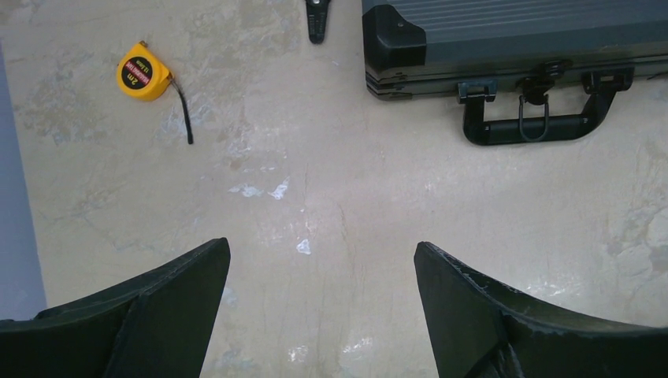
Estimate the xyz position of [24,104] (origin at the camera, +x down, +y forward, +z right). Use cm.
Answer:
(-11.2, 43.9, -41.0)

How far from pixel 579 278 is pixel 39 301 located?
2.089ft

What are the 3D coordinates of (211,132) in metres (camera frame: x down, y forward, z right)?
(-0.069, 0.407, -0.152)

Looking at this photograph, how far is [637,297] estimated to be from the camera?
1.140 feet

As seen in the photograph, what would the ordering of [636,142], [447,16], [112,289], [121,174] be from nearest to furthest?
[112,289] → [447,16] → [636,142] → [121,174]

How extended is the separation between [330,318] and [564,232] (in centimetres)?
26.9

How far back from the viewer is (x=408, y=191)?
378 mm

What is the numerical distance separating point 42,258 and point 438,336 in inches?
20.26

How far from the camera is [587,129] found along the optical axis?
342 millimetres

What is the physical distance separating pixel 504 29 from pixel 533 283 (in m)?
0.26

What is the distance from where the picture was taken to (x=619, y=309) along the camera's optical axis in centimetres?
34.9

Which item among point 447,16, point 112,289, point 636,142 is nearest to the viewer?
point 112,289

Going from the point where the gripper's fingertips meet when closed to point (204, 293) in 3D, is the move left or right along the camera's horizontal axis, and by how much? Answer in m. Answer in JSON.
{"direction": "left", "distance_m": 0.040}

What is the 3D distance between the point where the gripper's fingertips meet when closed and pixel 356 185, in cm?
24.0

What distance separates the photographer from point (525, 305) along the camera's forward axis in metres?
0.08

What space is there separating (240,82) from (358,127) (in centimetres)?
15.2

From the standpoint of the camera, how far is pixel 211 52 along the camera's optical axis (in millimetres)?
412

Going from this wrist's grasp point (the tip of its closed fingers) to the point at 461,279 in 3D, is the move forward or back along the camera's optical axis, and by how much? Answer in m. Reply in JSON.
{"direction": "back", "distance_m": 0.051}

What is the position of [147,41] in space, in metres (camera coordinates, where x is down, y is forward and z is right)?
(-0.187, 0.422, -0.239)

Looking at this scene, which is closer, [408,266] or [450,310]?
[450,310]

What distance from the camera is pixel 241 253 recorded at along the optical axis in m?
0.40

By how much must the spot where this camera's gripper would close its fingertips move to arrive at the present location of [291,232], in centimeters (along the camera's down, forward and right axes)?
(2.4, 24.3, -4.7)

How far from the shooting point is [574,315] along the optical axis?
7.2 cm

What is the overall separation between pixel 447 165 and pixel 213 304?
1.003 feet

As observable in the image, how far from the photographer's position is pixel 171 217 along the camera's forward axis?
40.8 cm

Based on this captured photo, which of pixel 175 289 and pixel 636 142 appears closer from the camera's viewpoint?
pixel 175 289

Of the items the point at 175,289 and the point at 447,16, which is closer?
the point at 175,289
